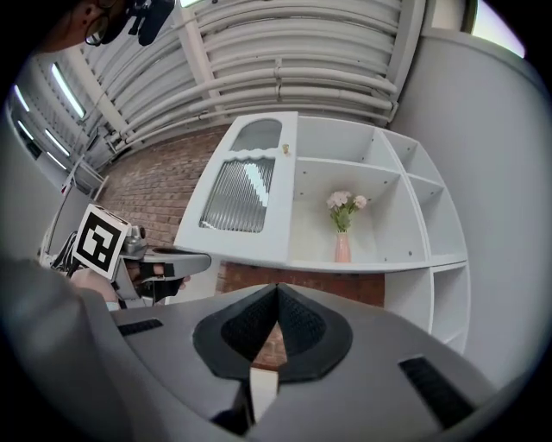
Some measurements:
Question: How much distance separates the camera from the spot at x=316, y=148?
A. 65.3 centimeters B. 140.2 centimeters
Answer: A

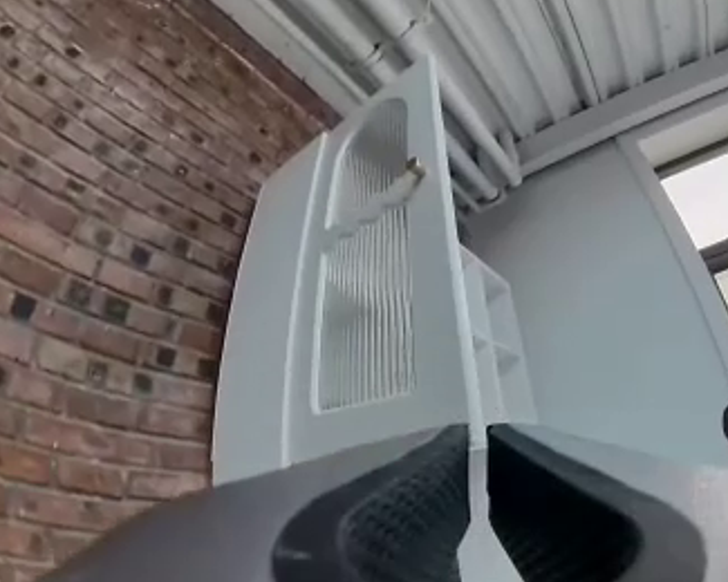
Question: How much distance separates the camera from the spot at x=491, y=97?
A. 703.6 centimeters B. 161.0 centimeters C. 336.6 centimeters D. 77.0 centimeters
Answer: B

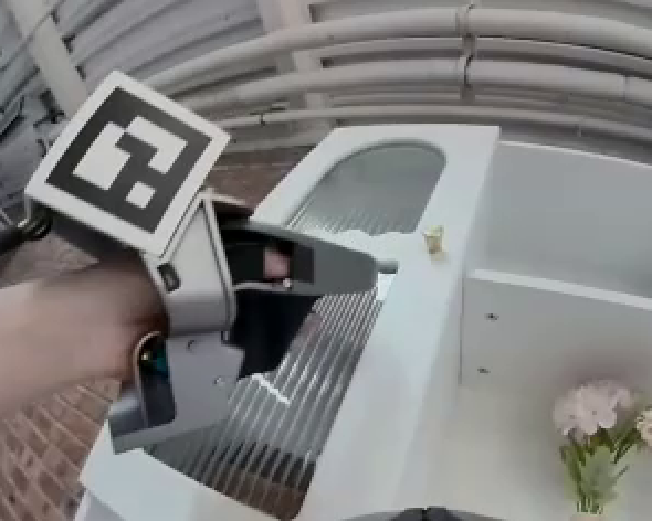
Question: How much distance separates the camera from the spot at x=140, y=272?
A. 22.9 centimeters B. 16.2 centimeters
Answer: B

